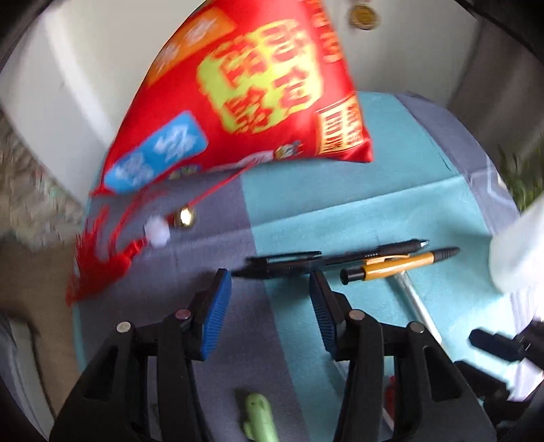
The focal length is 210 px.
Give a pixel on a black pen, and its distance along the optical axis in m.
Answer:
(305, 263), 0.128 m

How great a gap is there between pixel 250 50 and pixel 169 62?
0.132ft

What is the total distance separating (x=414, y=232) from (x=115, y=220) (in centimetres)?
25.9

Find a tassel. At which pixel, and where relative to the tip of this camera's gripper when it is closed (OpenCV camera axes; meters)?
[102, 259], offset (-0.145, -0.003, 0.001)

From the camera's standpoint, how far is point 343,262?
0.130 metres

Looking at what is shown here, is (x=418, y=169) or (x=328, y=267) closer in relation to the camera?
(x=328, y=267)

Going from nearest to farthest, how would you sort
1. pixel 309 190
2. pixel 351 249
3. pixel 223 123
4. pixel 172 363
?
pixel 172 363, pixel 223 123, pixel 351 249, pixel 309 190

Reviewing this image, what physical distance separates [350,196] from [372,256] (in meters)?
0.056

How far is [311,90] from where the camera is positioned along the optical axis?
9.8 centimetres

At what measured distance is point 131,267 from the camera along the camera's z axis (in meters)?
0.131

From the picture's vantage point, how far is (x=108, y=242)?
0.140 m

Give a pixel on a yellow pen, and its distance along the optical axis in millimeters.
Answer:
[397, 265], 114 millimeters

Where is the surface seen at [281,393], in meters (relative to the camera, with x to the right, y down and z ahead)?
(0.005, 0.106, 0.096)

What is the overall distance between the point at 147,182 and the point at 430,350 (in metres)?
0.156

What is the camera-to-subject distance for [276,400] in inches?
3.70

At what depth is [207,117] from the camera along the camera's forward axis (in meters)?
0.086

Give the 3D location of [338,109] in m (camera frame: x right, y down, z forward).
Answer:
(0.042, -0.072, 0.115)

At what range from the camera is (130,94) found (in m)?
0.310

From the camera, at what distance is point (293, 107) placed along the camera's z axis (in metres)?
0.101
